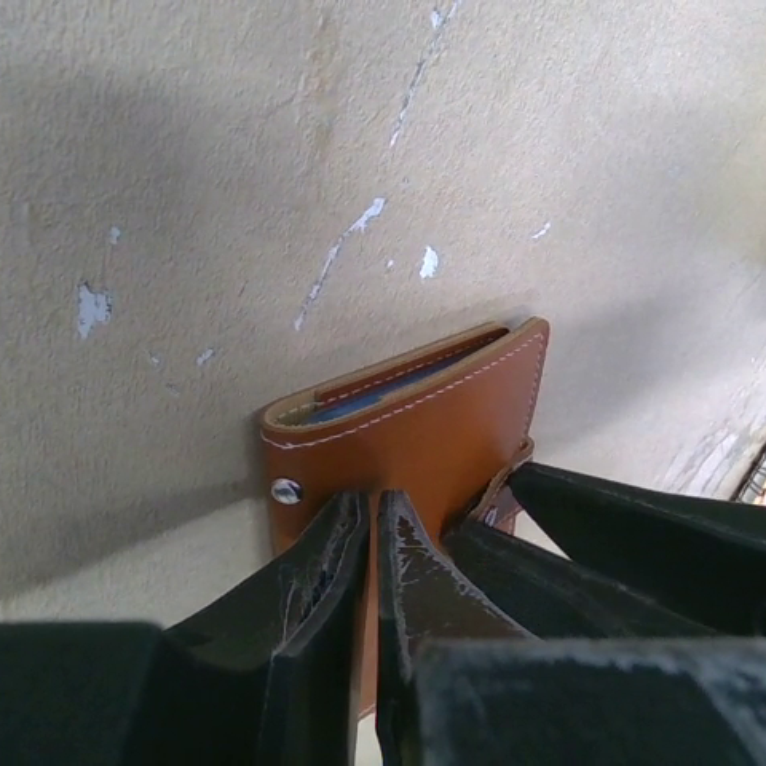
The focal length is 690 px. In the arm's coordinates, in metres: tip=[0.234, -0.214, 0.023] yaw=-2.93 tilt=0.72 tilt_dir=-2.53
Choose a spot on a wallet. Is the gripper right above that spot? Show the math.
Wallet: pixel (414, 426)
Going straight down, the gripper lands at: (326, 465)
Gap right in the picture ≈ 0.015 m
Gap up in the picture ≈ 0.012 m
Picture right, in the arm's axes = (cos(yaw), sin(yaw)) = (cos(-2.93), sin(-2.93)) = (-0.978, -0.210)
Picture up, in the arm's axes = (-sin(yaw), cos(yaw)) = (0.210, -0.978)
Move = gap right * picture right + gap up * picture up = 0.015 * (-0.978, -0.210) + 0.012 * (0.210, -0.978) = (-0.012, -0.015) m
New position = tip + move = (0.234, -0.214) + (-0.012, -0.015) = (0.222, -0.229) m
Distance to move = sqrt((-0.012)^2 + (-0.015)^2) = 0.019 m
Lined up (within 0.02 m)? 0.019 < 0.02, so yes
